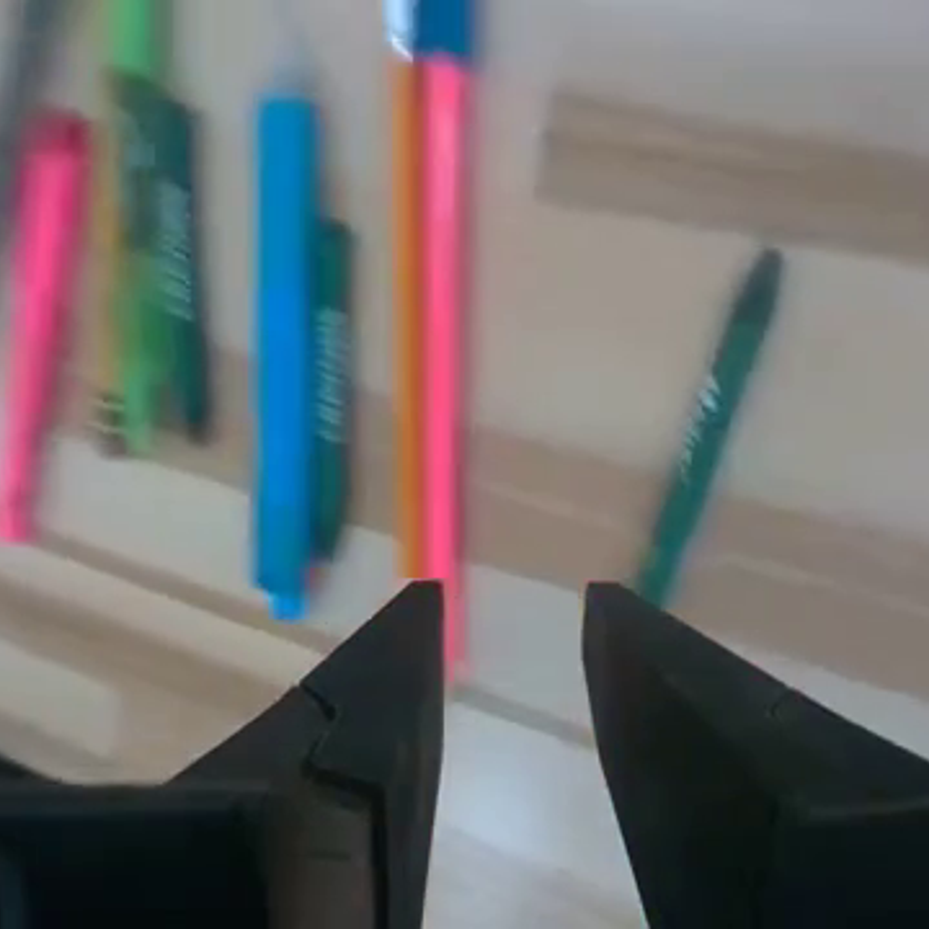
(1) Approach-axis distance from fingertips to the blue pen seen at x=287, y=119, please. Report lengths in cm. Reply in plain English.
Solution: Something like 10.9 cm.
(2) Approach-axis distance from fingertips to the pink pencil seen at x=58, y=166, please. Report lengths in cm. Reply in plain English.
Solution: Something like 13.2 cm.
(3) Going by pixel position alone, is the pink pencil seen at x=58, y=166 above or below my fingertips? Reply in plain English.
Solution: The pink pencil seen at x=58, y=166 appears above the fingertips in the picture.
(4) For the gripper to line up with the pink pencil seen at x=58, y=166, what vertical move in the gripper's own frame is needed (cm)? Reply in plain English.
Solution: Move 5.3 cm up.
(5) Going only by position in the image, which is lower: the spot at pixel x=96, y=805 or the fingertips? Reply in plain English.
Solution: The spot at pixel x=96, y=805 is lower in the image.
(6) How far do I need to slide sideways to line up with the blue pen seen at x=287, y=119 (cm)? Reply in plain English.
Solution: Probably 4.4 cm left.
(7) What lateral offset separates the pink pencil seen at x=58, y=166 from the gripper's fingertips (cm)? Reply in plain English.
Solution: Should be 10.7 cm left.
